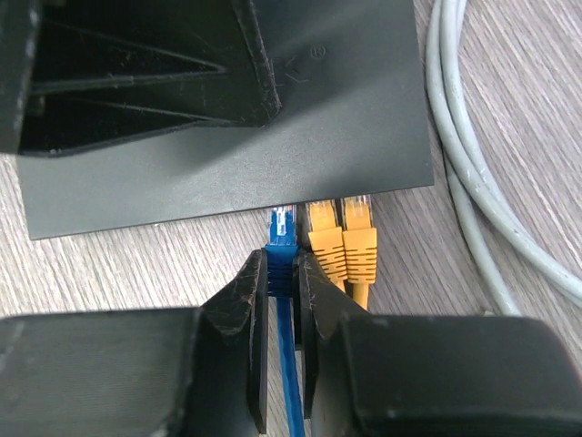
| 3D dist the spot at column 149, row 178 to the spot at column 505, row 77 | 16 centimeters. |
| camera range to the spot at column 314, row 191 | 13 centimeters. |
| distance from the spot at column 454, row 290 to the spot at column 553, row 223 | 5 centimeters. |
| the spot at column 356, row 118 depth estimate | 13 centimeters. |
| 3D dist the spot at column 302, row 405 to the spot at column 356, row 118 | 11 centimeters. |
